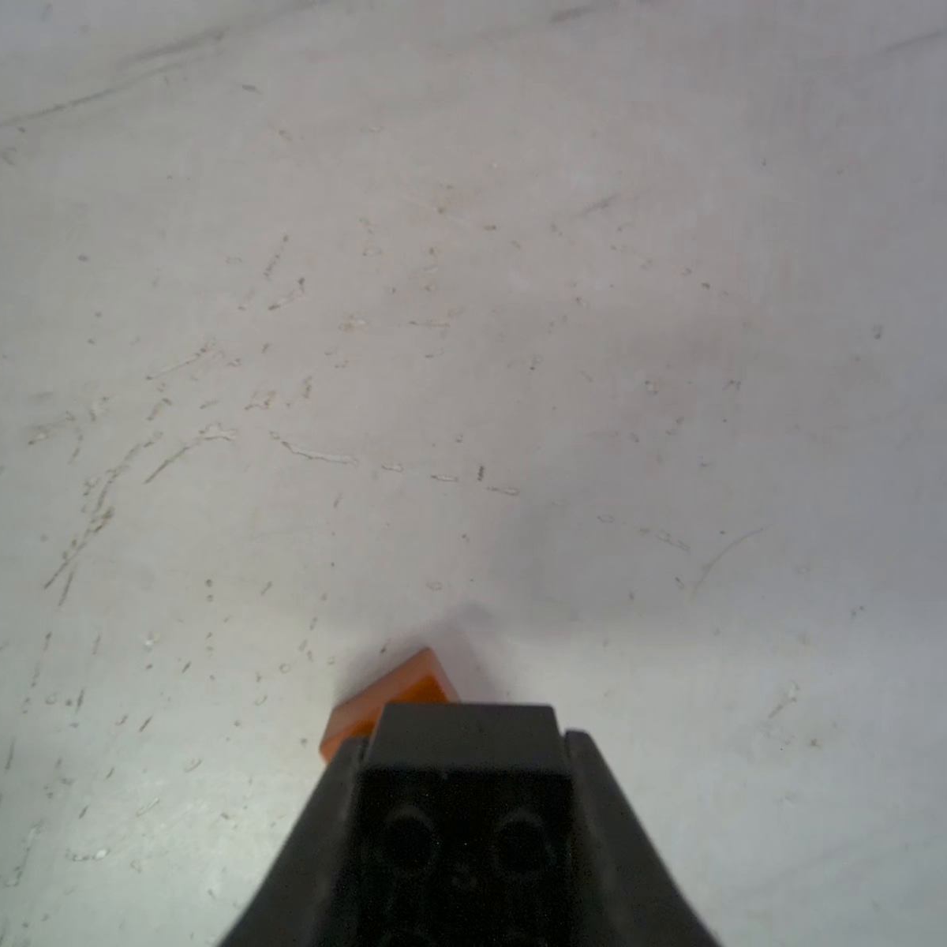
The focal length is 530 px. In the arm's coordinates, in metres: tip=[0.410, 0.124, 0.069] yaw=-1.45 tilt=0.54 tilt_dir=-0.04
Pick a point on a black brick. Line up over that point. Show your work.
Black brick: at (467, 811)
Going straight down, the gripper lands at: (463, 766)
Error right in the picture ~ -0.001 m
Error up in the picture ~ 0.001 m
Picture right, in the arm's axes = (cos(yaw), sin(yaw)) = (cos(-1.45), sin(-1.45)) = (0.121, -0.993)
Picture up, in the arm's axes = (-sin(yaw), cos(yaw)) = (0.993, 0.121)
Move = error right * picture right + error up * picture up = -0.001 * (0.121, -0.993) + 0.001 * (0.993, 0.121) = (0.001, 0.001) m
Goal = tip + move = (0.410, 0.124) + (0.001, 0.001) = (0.411, 0.125) m
Length of the move = sqrt(0.001**2 + 0.001**2) = 0.001 m
Already lined up (within 0.02 m)? 0.001 < 0.02, so yes
